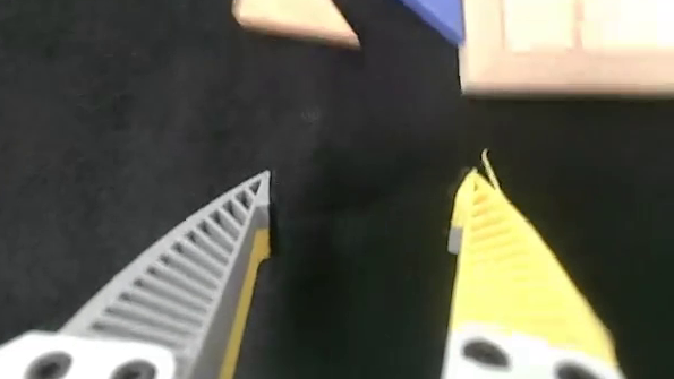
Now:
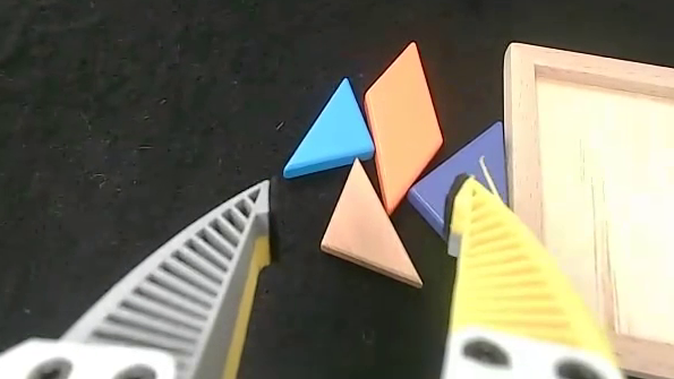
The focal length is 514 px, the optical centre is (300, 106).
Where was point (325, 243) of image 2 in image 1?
[244, 16]
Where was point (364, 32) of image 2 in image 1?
out of view
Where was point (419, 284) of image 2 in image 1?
[356, 43]
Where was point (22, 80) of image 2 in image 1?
out of view
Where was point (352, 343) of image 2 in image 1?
[291, 115]
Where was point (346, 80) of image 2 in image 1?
out of view
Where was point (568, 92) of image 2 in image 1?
out of view
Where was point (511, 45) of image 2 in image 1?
out of view
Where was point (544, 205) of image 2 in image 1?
out of view
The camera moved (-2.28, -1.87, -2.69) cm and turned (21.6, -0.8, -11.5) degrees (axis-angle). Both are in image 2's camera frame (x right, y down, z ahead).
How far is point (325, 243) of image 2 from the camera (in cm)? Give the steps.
Match in image 1: (244, 16)
Lens distortion: small
Corrected for the turn = (244, 16) rotated by (-21.6, 0.8, 11.5) degrees = (251, 202)
Parallax in x = 251 - 325 = -74 px
Pixels from centre = 251 - 300 = -49 px
Depth = (focal length · move right - pixels from centre · move ahead) / parallax = (514 · (-2.28) - (-49) · (-2.69)) / (-74) = (-1171.92 - 131.81) / (-74) = -1303.73 / (-74) = 17.6 cm
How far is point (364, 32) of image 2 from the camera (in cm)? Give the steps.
Match in image 1: out of view, so can't triangulate
Depth ≈ 22.4 cm
